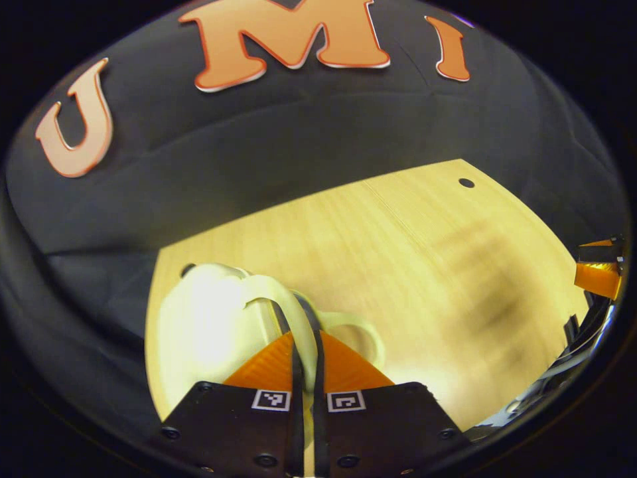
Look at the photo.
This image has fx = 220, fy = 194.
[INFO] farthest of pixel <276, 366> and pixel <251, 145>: Pixel <251, 145>
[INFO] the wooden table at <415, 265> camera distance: 39 cm
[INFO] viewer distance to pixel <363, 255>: 44 cm
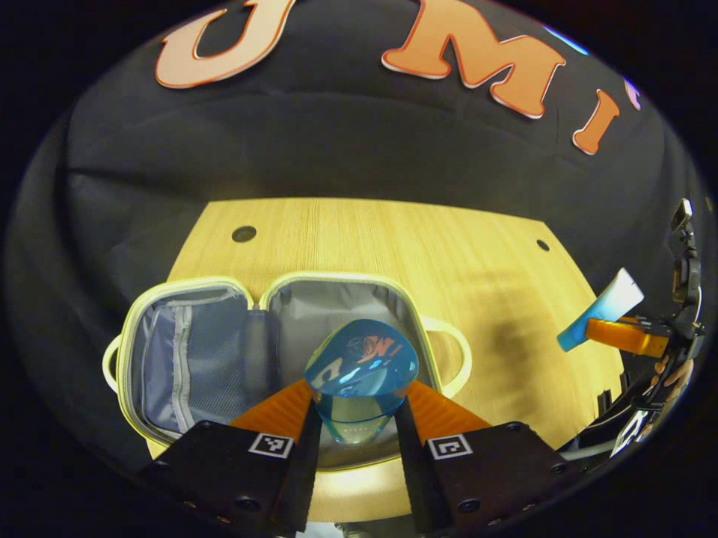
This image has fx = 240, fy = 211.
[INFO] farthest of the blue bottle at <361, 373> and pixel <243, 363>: Pixel <243, 363>
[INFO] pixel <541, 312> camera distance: 41 cm
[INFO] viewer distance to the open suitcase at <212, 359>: 25 cm
